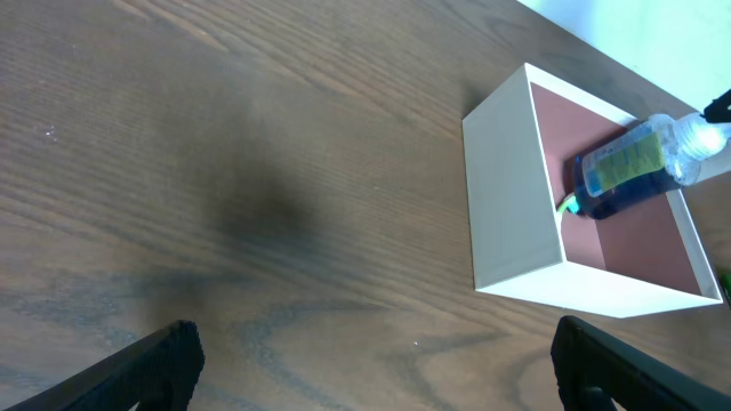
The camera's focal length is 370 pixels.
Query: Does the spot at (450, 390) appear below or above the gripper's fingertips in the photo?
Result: below
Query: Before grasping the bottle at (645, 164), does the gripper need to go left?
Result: no
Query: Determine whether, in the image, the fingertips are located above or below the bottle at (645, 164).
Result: below
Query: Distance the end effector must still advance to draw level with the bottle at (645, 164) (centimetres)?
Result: 26.4
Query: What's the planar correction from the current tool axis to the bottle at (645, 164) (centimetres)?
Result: right: 26.7, then down: 4.8
